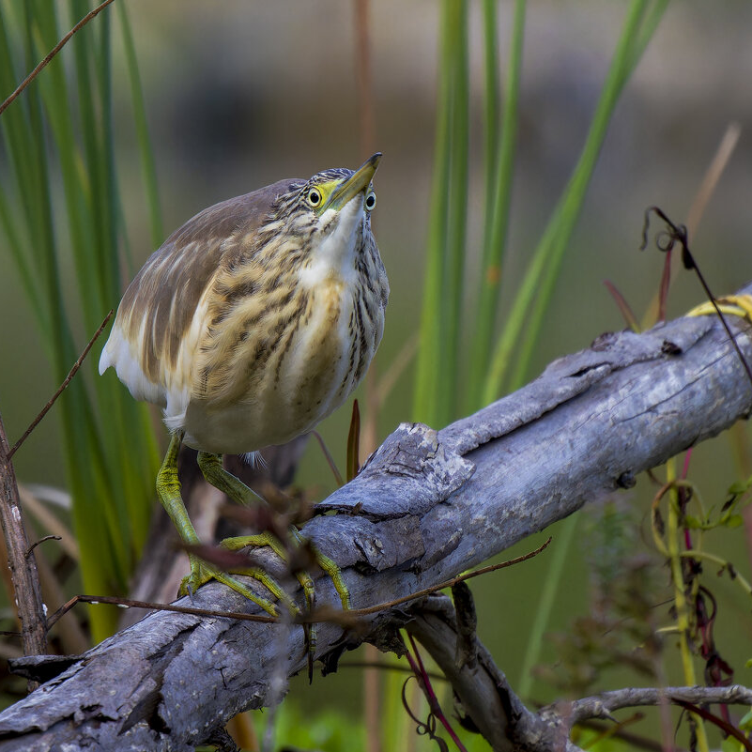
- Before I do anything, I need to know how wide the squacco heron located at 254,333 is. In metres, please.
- About 0.132 metres.
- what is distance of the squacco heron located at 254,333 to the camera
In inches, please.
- About 30.4 inches.
